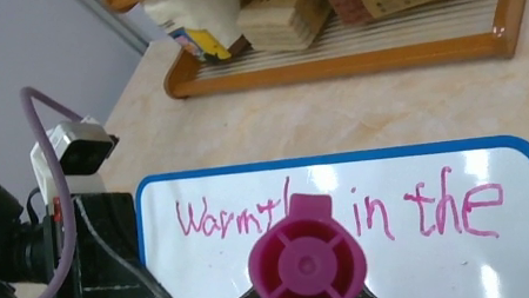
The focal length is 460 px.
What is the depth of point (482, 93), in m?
0.418
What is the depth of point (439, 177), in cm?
24.1
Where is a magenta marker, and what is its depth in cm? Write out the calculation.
Location: (308, 266)
Edge pixels: (256, 290), (349, 234)
Size in the image = sqrt((349 - 256)^2 + (290 - 234)^2) = 109 px
Real size: about 1.6 cm
Distance from the camera = focal length * real size / size in the image = 460 * 1.6 / 109 = 6.8 cm
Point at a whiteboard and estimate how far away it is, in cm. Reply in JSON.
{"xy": [449, 219], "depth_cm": 23.8}
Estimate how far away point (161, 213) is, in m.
0.353
